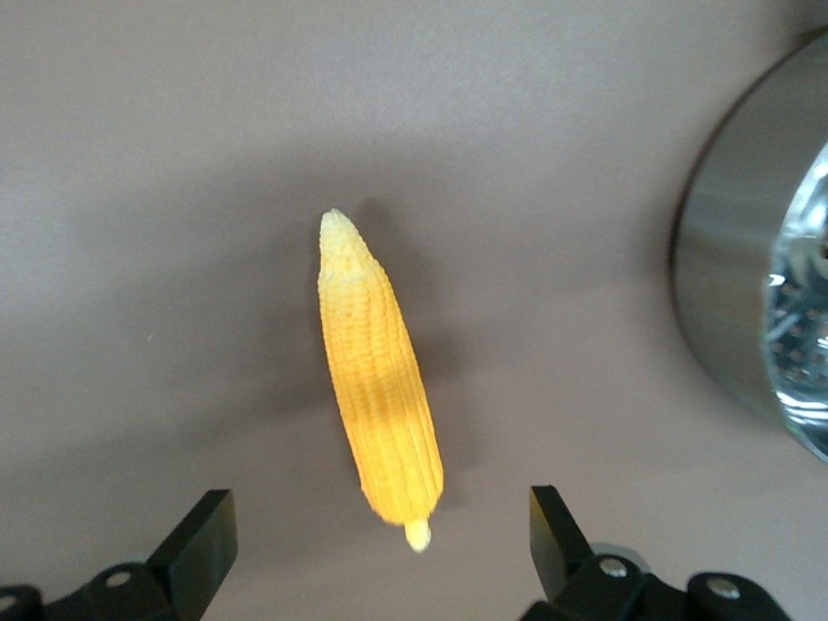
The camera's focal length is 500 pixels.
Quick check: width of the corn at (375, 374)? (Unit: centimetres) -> Approx. 4.6 cm.
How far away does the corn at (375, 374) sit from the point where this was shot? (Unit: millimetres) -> Approx. 263 mm.
